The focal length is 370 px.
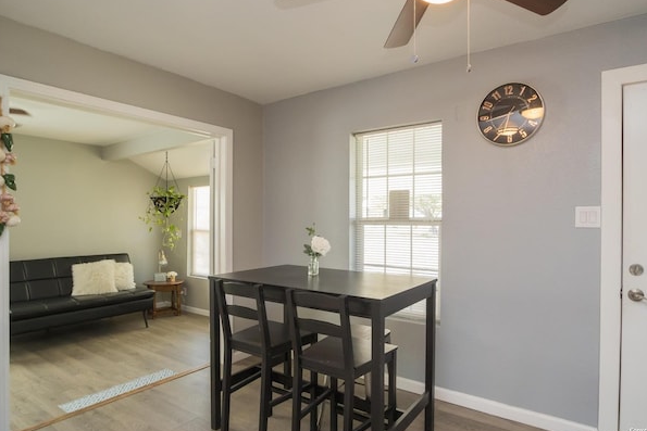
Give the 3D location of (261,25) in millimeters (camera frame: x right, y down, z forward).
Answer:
(-376, -1157, 2234)

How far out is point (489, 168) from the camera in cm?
254

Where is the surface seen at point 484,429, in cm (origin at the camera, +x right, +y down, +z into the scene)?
(102, 135, 235)

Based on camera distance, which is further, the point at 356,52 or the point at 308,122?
the point at 308,122

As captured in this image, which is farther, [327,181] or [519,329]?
[327,181]

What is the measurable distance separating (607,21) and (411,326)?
7.69 feet

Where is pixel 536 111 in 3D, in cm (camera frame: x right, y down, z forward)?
(137, -67, 235)

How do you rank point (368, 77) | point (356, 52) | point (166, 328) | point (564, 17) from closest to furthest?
1. point (564, 17)
2. point (356, 52)
3. point (368, 77)
4. point (166, 328)

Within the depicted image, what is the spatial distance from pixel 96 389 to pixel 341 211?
2.48m

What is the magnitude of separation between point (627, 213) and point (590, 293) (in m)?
0.52

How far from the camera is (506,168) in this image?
8.13ft

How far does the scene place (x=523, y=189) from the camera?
7.95ft

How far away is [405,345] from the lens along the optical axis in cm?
290

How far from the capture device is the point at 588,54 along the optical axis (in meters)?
2.21

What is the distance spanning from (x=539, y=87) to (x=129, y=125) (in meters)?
4.13

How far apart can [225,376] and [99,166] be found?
4438 millimetres

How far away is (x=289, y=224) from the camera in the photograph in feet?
11.9

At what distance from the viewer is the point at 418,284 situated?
2139mm

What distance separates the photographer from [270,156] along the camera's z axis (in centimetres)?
377

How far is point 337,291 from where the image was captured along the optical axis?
76.3 inches

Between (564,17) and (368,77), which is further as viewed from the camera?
(368,77)

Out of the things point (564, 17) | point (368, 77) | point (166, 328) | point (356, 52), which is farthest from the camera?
point (166, 328)

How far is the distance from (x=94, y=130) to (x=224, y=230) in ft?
8.12
